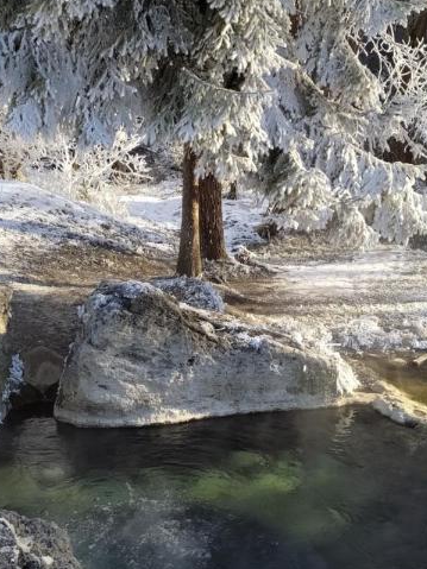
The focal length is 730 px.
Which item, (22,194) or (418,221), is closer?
(418,221)

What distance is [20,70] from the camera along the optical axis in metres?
8.77

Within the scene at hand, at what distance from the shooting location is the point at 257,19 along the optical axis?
8403 mm

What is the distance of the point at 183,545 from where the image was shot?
5.64 metres

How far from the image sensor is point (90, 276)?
11345 millimetres

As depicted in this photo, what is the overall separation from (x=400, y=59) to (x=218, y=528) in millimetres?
7728

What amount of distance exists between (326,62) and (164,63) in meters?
2.37

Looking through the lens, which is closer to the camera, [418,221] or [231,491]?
[231,491]

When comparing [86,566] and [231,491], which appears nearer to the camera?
[86,566]

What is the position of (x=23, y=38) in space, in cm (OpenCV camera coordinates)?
(-220, -285, 864)

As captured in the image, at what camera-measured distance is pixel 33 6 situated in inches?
312

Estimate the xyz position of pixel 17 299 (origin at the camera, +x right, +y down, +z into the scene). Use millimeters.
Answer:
(-2453, 198, 9288)

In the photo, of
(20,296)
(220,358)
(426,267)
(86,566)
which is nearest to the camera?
(86,566)

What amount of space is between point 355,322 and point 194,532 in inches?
203

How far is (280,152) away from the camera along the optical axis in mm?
9791

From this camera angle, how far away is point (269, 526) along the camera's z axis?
19.4 ft

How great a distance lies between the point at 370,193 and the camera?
31.2 feet

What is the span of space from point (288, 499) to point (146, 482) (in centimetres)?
128

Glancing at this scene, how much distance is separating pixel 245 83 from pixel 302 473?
465 centimetres

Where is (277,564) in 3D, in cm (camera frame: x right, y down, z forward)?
(48, 211, 543)

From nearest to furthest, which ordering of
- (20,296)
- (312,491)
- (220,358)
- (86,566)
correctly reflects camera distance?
(86,566) < (312,491) < (220,358) < (20,296)

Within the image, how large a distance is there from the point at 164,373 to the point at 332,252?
754 cm

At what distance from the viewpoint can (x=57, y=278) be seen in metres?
10.8
